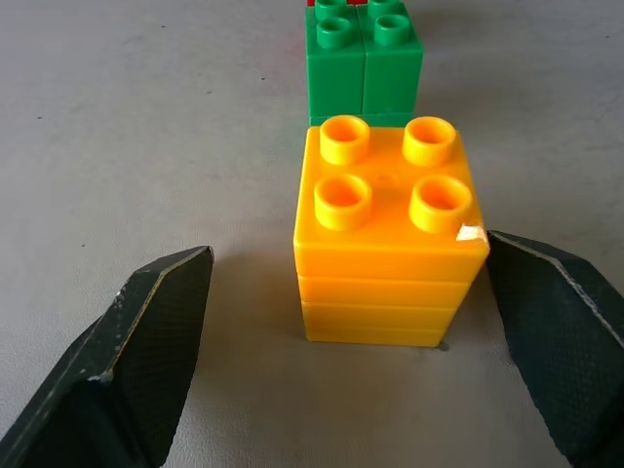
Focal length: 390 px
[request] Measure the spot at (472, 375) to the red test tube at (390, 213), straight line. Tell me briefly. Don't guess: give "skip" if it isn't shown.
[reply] skip
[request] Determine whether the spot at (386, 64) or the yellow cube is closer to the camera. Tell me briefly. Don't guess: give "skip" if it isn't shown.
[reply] The yellow cube is in front.
